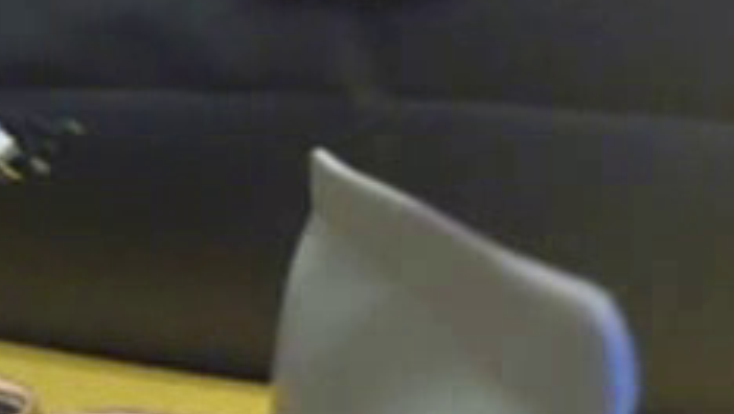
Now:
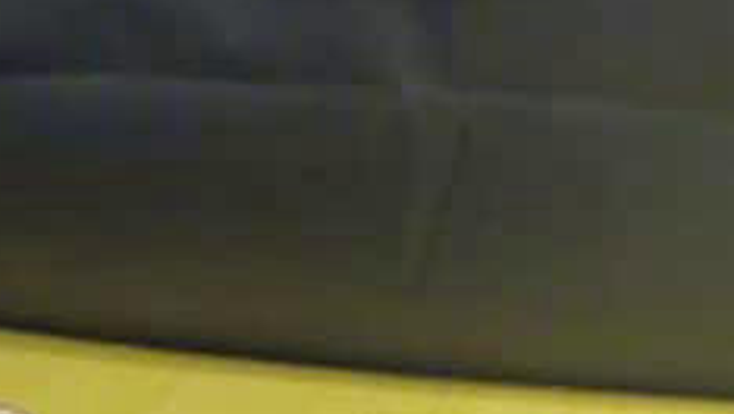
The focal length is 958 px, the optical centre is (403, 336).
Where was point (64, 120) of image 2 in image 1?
[88, 131]
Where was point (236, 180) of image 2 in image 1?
[226, 186]
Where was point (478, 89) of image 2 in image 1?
[419, 98]
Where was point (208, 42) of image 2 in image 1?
[201, 61]
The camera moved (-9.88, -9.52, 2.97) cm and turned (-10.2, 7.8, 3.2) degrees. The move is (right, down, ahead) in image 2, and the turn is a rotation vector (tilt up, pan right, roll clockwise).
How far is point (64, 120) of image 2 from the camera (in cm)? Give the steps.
Match in image 1: (88, 131)
Lens distortion: too large to triangulate
Estimated depth ≈ 44.7 cm
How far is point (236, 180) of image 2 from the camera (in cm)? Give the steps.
Match in image 1: (226, 186)
Lens distortion: too large to triangulate
Estimated depth ≈ 46.9 cm
